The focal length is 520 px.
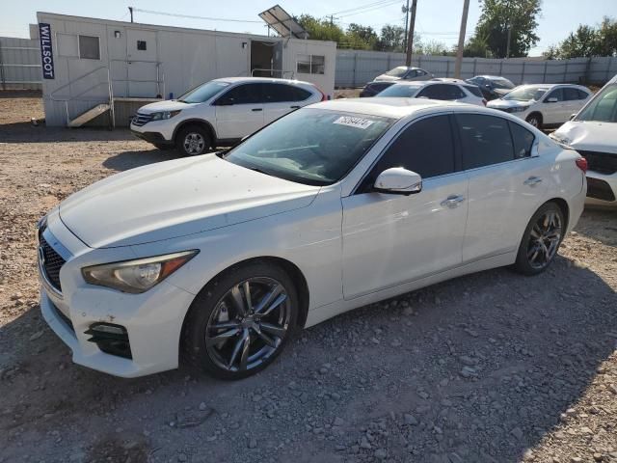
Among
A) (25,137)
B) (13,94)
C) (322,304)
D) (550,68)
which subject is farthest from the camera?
(550,68)

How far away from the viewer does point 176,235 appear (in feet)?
9.09

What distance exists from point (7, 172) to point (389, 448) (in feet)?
26.8

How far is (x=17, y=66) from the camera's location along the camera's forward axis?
25344 millimetres

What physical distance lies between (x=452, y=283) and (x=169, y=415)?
2768mm

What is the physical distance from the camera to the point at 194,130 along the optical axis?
10.8 metres

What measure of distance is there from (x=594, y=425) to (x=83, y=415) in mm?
2776

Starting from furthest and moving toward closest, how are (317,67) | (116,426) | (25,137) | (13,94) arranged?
(13,94) > (317,67) > (25,137) > (116,426)

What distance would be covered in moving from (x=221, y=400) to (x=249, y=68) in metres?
16.7

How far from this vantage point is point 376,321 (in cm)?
391

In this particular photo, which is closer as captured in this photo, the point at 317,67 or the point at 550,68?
the point at 317,67

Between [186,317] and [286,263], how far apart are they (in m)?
0.66

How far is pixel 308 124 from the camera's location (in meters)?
4.15

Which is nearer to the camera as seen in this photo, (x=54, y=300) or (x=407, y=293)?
(x=54, y=300)

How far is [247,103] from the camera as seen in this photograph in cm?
1129

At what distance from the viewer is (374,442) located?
2691mm

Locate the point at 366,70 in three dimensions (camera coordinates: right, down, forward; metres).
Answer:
(4.24, -11.66, 38.09)

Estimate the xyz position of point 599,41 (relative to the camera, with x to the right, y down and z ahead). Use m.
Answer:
(31.03, -20.22, 55.97)

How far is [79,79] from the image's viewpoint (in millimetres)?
15641

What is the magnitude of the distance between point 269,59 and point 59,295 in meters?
19.5

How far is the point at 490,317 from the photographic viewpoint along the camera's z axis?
13.4 ft

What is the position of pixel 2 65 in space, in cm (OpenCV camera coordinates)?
(-1459, -793, 2500)

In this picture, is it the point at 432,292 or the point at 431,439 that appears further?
the point at 432,292
